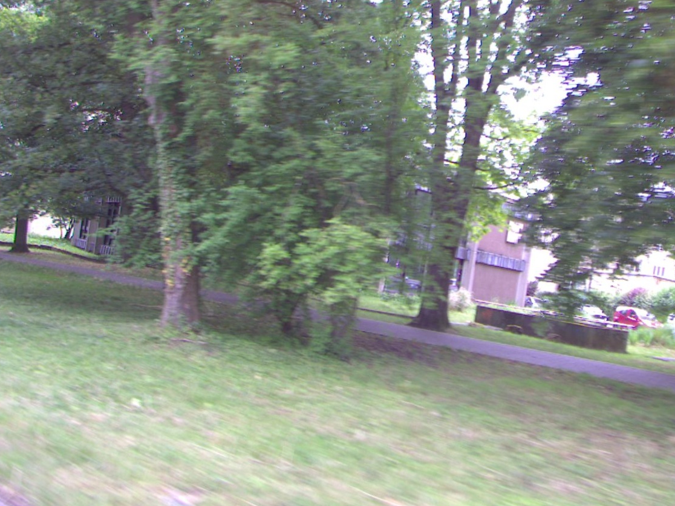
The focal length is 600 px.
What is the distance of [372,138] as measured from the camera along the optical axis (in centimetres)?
997

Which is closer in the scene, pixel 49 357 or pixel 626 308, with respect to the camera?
pixel 49 357

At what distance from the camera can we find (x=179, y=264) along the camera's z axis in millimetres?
9729

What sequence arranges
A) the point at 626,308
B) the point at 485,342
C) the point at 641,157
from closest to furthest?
the point at 641,157, the point at 485,342, the point at 626,308

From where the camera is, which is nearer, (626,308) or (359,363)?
(359,363)

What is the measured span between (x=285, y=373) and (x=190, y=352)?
1466mm

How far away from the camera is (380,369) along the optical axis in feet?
31.6

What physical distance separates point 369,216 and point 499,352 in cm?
514

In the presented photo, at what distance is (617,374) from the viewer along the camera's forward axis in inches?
429

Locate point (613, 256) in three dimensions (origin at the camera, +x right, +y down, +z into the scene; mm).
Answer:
(3143, 33, 6435)

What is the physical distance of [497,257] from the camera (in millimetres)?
35888

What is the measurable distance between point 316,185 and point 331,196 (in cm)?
26

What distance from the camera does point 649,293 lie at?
41117 mm

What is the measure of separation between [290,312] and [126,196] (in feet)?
16.4

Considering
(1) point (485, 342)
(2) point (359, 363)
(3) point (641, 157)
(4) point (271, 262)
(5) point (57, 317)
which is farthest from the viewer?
(1) point (485, 342)

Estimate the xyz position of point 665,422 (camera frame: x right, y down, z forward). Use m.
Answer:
(4.31, 2.15, 7.25)

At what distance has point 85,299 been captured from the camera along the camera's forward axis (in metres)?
15.7

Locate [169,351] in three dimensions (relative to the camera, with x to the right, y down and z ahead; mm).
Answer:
(-2327, 1346, 8811)

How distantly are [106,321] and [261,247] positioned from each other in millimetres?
3680

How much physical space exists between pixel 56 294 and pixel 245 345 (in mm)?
7881

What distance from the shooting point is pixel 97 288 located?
60.7ft

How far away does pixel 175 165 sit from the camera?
9.95 metres
